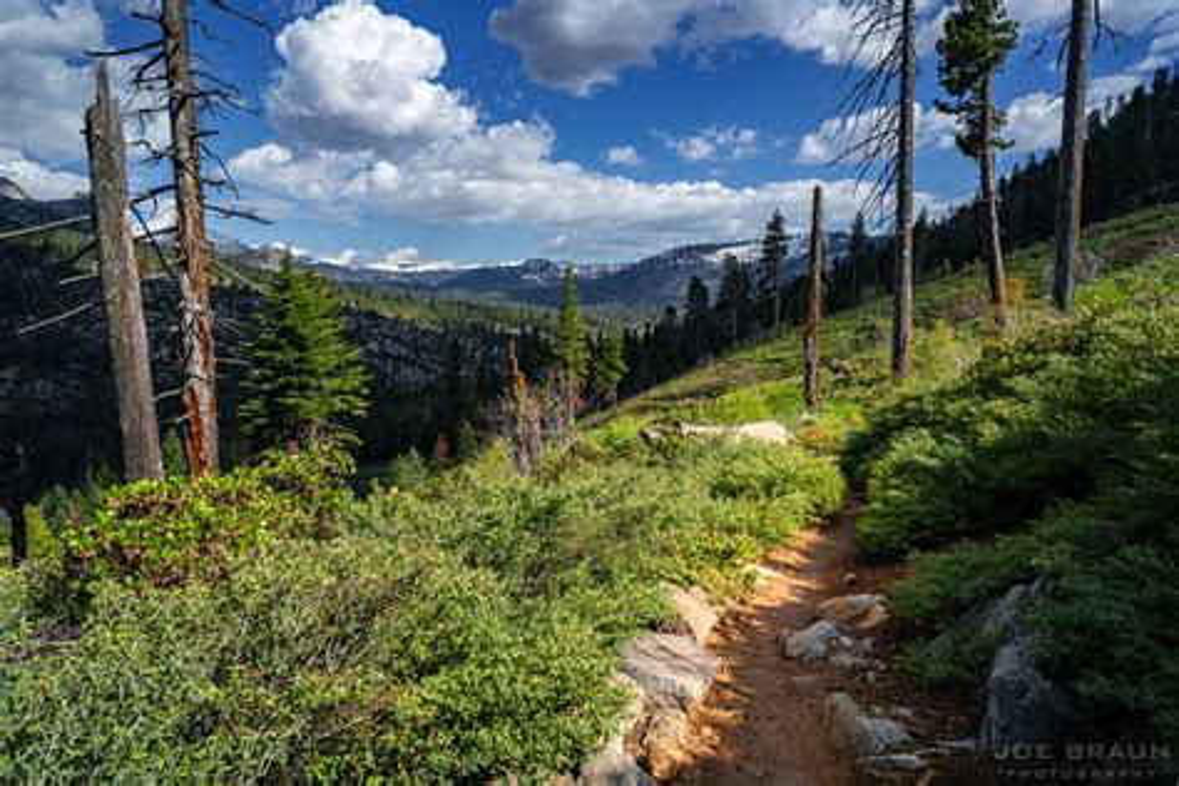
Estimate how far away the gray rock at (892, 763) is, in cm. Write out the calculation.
Edge pixels: (858, 763), (926, 763)
Actual span ~ 39.1 cm
Span in the image = 926 - 858 = 68 px
Focal length ~ 680 px
Distance from the camera = focal length * actual span / span in the image = 680 * 39.1 / 68 = 391.0 cm
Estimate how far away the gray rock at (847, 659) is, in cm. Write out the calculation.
Edge pixels: (829, 660), (865, 660)
Actual span ~ 28.6 cm
Span in the image = 865 - 829 = 36 px
Distance from the camera = focal length * actual span / span in the image = 680 * 28.6 / 36 = 540.2 cm
